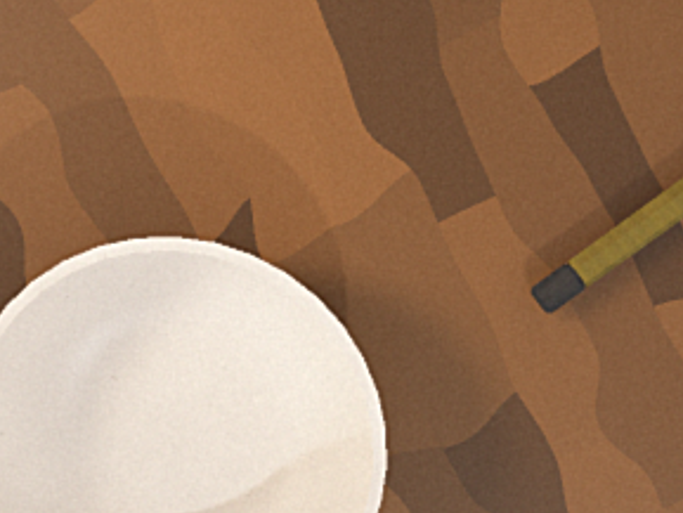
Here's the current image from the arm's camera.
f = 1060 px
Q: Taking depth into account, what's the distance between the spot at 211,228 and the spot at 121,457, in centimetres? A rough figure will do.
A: ~6 cm.
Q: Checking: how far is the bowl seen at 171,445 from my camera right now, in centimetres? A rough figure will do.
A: ~27 cm.
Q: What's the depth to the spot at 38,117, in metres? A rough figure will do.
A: ~0.26 m.
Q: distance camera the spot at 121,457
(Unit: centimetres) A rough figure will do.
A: ~27 cm.
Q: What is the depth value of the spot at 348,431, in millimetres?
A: ~257 mm.
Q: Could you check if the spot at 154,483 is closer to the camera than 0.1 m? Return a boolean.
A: False
